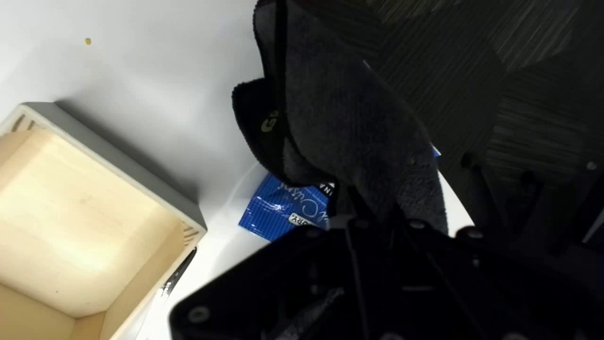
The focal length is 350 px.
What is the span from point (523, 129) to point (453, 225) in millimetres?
1386

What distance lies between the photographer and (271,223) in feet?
0.983

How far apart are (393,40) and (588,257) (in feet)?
4.352

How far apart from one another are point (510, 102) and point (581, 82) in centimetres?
44.3

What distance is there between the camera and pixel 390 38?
3.963 feet

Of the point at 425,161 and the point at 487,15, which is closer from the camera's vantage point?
the point at 425,161

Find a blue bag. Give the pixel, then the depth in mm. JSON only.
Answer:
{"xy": [283, 208], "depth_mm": 298}

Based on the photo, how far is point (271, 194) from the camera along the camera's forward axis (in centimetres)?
29.8

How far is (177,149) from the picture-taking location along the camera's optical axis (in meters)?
0.286

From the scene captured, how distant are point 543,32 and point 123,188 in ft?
5.717

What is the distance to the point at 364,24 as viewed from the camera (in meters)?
1.162

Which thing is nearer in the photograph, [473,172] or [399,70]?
[399,70]

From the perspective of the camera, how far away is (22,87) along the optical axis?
0.239m

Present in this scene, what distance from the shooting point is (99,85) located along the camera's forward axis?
0.842 feet

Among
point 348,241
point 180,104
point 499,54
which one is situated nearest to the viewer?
point 348,241

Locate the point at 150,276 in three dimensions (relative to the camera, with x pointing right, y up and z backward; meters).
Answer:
(-0.117, -0.080, -0.263)

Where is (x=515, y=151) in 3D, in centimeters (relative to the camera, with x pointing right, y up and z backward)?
(93.6, 8.6, -154.2)

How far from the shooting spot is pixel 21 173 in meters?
0.247
